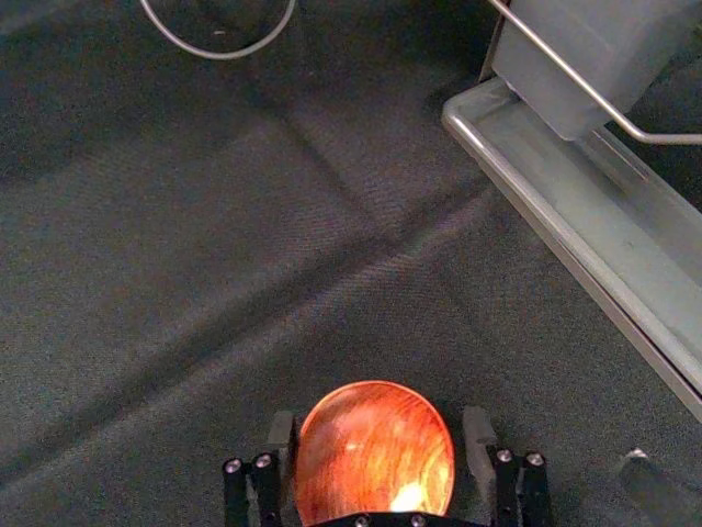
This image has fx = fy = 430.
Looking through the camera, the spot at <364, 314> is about 225 mm away.
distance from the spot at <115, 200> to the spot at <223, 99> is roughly 94 mm
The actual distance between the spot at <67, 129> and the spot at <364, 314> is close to 237 mm.
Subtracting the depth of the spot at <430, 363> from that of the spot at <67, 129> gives 73 mm.
